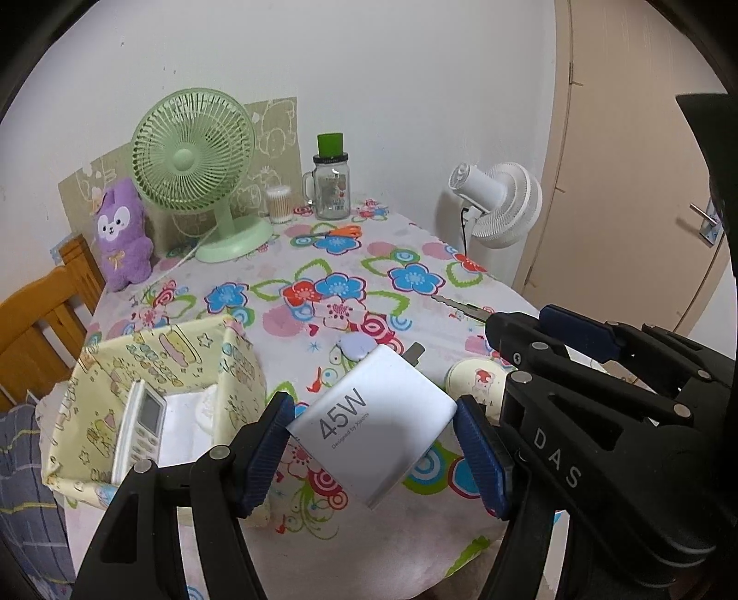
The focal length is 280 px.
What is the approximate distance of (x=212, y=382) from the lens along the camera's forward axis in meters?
0.246

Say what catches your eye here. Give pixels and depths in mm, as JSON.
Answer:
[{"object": "white charger", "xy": [374, 429], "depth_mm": 100}, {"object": "fabric storage box", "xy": [241, 385], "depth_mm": 195}, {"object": "table", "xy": [415, 259], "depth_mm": 456}]

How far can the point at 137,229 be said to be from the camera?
0.398 meters

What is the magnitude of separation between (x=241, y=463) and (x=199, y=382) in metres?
0.217

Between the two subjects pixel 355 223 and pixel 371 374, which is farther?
pixel 355 223

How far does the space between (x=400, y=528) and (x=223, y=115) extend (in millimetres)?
527

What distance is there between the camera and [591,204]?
820 millimetres

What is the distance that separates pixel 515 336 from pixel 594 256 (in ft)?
3.944

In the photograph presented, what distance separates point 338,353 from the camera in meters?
0.312

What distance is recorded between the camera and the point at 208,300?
382mm

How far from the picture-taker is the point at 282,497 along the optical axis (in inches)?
7.72

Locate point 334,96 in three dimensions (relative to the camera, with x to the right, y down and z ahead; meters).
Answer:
(-0.087, -0.531, 0.505)

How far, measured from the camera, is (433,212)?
879 millimetres

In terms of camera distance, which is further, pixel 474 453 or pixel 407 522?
pixel 407 522

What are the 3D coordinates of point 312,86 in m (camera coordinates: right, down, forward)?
(-0.134, -0.535, 0.465)

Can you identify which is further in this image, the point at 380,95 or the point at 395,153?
the point at 395,153

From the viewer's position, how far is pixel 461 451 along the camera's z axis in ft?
0.747

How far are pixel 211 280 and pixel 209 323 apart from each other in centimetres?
26.2
